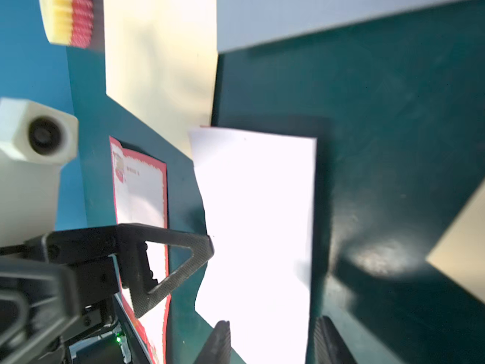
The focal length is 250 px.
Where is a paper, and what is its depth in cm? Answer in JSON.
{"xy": [253, 169], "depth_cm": 12.8}
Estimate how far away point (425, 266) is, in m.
0.081
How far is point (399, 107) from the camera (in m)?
0.080
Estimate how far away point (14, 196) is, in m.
0.137
